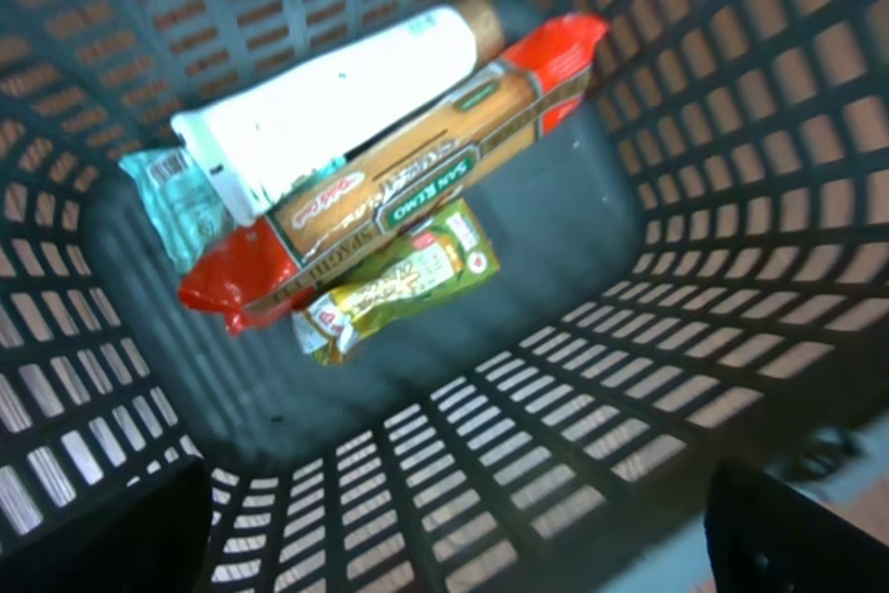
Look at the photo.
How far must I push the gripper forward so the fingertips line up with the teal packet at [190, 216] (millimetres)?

approximately 237 millimetres

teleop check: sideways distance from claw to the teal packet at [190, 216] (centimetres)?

15.5 centimetres left

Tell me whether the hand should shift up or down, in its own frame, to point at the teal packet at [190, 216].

down

